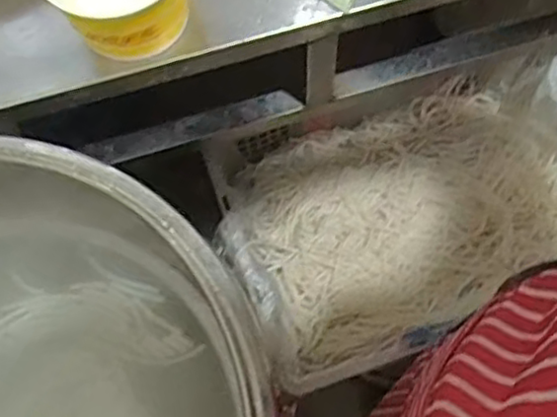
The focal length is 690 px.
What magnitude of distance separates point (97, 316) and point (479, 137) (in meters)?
0.551

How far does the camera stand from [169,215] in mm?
532

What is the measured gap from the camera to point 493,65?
2.913 feet

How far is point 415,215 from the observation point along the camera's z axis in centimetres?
89.3

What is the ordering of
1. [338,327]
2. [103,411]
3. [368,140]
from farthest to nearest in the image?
1. [368,140]
2. [338,327]
3. [103,411]

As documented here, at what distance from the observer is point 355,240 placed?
2.889 ft

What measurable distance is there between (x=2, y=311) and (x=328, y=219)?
405 mm

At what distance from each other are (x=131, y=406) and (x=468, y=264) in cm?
45.0

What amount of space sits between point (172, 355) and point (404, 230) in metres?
0.368

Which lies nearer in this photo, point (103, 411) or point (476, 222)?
point (103, 411)

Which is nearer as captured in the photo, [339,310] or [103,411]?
[103,411]

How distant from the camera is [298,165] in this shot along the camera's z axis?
93.1 centimetres

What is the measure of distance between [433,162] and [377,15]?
1.173ft

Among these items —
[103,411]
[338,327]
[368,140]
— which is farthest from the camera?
[368,140]

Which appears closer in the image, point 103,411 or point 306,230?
point 103,411

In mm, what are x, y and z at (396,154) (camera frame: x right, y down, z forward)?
(162, -75, 935)

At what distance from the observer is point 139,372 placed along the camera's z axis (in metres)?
0.652

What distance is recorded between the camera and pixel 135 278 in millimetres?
681

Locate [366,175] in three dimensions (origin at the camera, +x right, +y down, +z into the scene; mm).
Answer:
(121, -45, 930)

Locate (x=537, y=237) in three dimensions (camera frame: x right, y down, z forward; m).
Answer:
(0.334, 0.037, 0.876)

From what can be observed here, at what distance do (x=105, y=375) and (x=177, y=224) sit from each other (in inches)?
8.08

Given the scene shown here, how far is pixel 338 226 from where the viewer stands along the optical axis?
889 mm

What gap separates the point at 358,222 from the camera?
0.893 m
